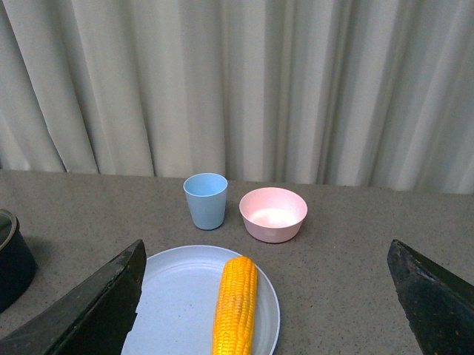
Query: Can you tell how far the corn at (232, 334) is from the camera? Reply in plain English.
Result: The image puts the corn at a depth of 31.5 centimetres.
Query: how far left or right do the fingers have to go to be in line with the corn
Reply in plain English.
Result: Laterally, the corn lies away from the gripper tips by 1.3 centimetres to the left.
Query: What vertical jog, in the tool frame, puts the fingertips in line with the corn? Reply in plain English.
Result: Aligning the fingers with the corn, as seen in the wrist camera, takes a vertical move of 23.1 centimetres down.
